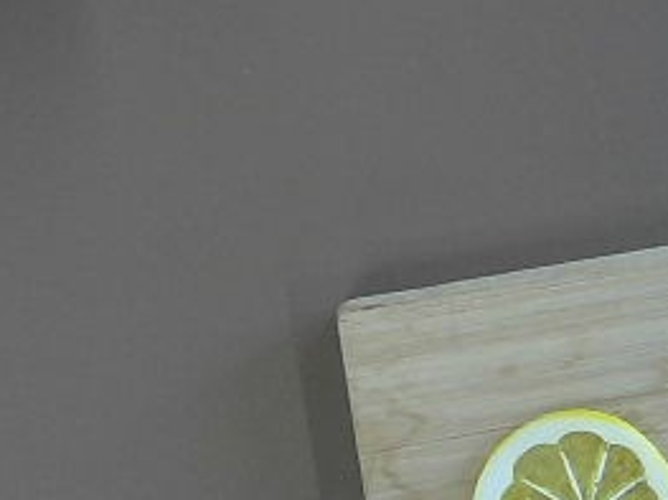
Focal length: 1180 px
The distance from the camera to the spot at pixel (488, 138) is 344 mm.
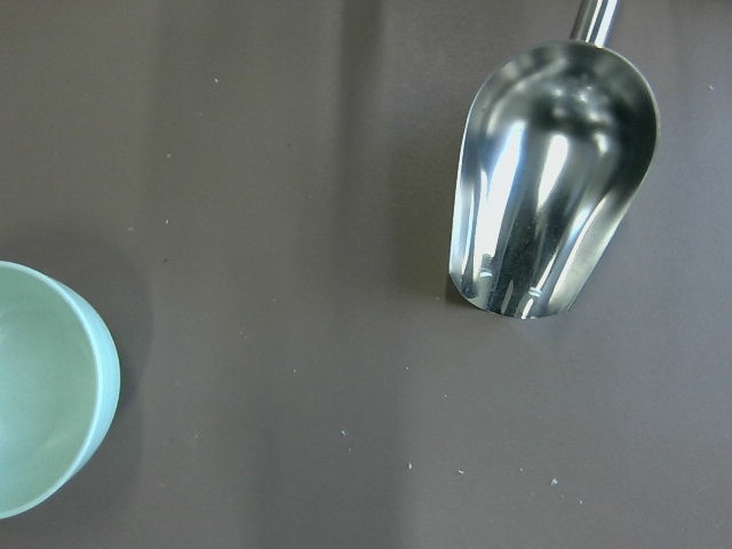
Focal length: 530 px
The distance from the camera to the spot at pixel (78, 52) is 351 mm.
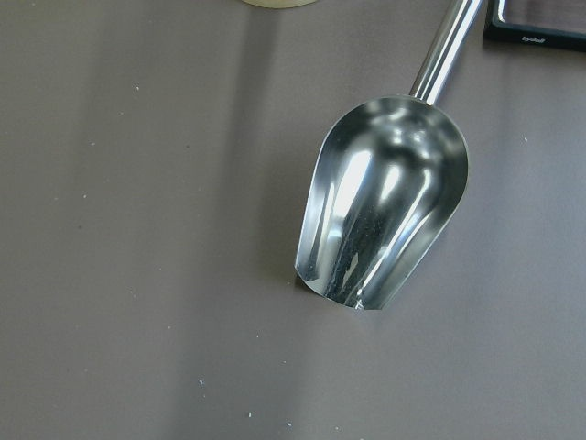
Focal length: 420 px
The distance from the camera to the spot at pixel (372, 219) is 297 mm.
